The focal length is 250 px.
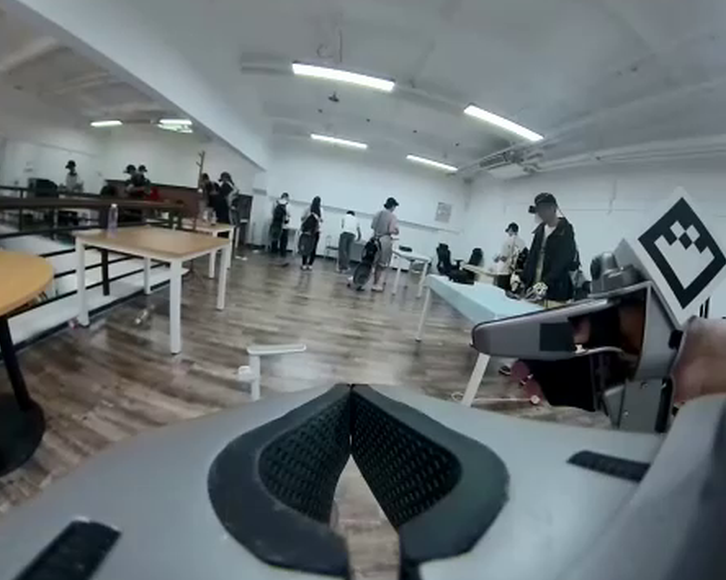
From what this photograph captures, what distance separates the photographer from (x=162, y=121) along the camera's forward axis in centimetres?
373.2

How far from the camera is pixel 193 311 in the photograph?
2.14 m

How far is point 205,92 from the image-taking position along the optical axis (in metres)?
2.27

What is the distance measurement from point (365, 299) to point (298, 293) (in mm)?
1034

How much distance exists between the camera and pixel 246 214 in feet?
18.62

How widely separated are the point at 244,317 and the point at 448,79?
4.26 metres

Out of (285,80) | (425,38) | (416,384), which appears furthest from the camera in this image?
(285,80)

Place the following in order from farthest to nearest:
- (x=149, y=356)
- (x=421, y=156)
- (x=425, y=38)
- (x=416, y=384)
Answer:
(x=421, y=156) > (x=425, y=38) > (x=416, y=384) > (x=149, y=356)

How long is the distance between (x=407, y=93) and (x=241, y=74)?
2852mm

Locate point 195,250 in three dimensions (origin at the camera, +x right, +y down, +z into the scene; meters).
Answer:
(-1.178, -0.257, 1.510)

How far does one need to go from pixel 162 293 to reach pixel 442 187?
6543 mm

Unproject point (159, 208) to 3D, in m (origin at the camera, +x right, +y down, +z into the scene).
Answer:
(-2.399, -0.919, 2.284)

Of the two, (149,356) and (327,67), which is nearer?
(149,356)

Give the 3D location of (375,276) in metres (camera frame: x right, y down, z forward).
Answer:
(0.229, -0.241, 4.582)

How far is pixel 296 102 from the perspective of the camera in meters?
3.98

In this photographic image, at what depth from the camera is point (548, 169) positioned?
3.61 metres

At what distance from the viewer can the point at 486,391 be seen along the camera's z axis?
1922 mm

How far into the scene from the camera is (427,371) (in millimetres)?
2149

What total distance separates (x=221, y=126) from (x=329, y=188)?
124.99 inches

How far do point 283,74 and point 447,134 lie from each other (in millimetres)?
3422

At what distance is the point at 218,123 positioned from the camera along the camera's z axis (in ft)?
9.26

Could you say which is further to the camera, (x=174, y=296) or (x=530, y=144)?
(x=530, y=144)

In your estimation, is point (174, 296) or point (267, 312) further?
point (267, 312)
